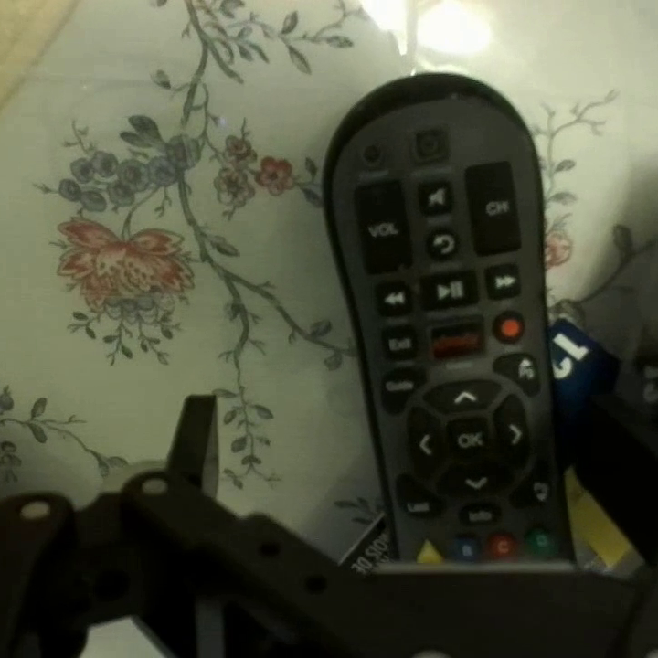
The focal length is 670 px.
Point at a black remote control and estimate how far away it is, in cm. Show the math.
Position in the image: (429, 179)
Edge pixels: (356, 328), (545, 312)
Size in pixels = sqrt((545 - 356)^2 + (328 - 312)^2) = 190 px
Physical size: about 4.3 cm
Distance = focal length * physical size / size in pixels = 670 * 4.3 / 190 = 15.2 cm
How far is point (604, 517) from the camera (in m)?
0.16
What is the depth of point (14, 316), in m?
0.20
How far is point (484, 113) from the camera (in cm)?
14.5
